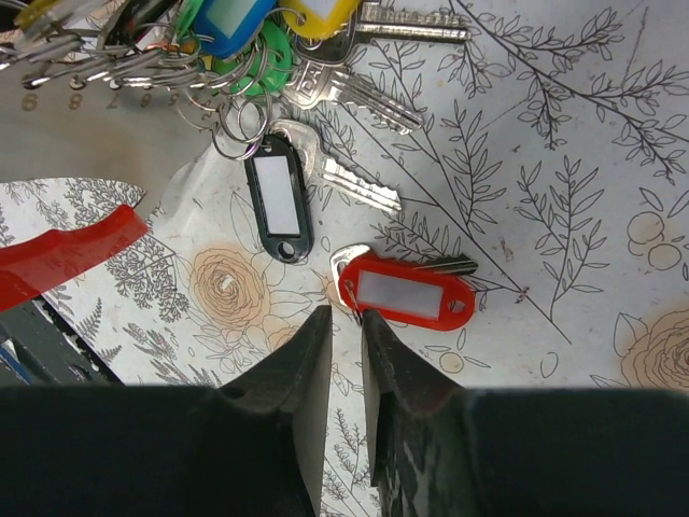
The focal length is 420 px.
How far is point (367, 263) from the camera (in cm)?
15.1
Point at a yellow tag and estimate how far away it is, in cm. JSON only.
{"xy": [326, 15], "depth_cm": 12.3}
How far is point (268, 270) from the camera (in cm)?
17.1
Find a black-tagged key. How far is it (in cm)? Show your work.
Pixel: (273, 169)
Endpoints: (266, 136), (293, 261)
Size in pixels = √((293 − 266)² + (261 − 136)²) = 128 px
Actual size ≈ 4.7 cm
Distance from the camera = focal length × actual size / size in pixels = 420 × 4.7 / 128 = 15.4 cm
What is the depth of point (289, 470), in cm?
5.9
